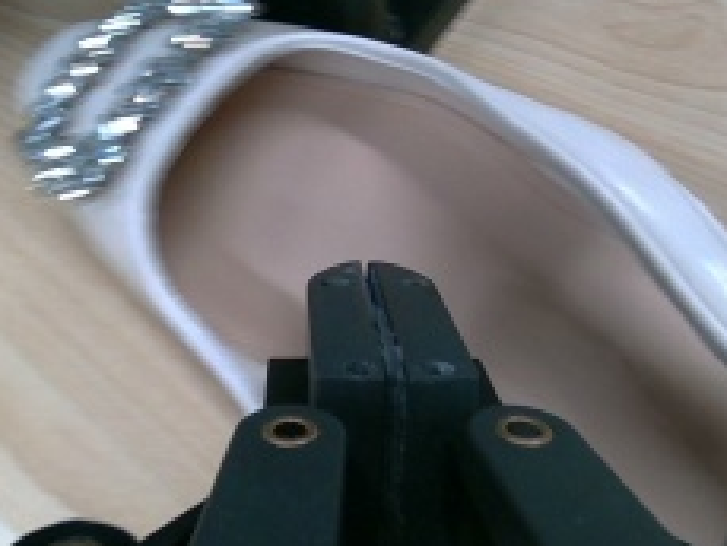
Am I right that the spot at pixel (296, 242) is closer to the camera than the spot at pixel (611, 268), or not? -> No
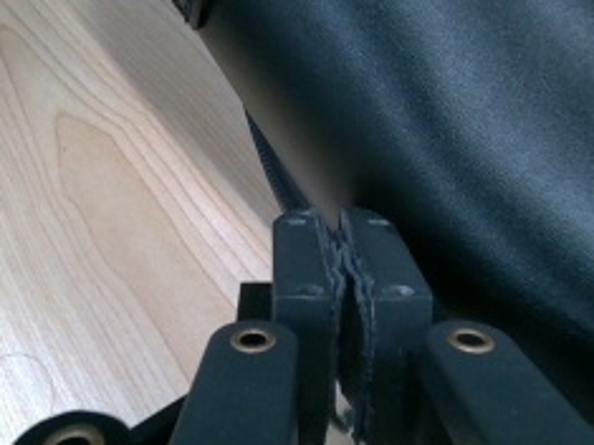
Am I right that the spot at pixel (443, 115) is closer to the camera than the spot at pixel (31, 393), or not? -> Yes
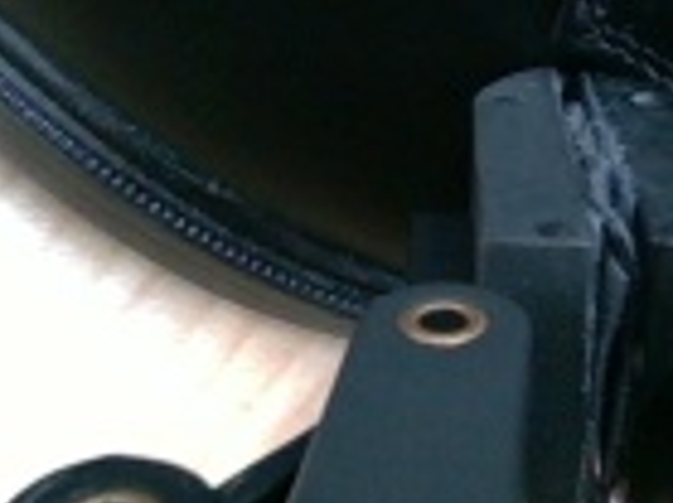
Am I right that the spot at pixel (602, 103) is closer to the camera than the spot at pixel (375, 466), or not? -> No
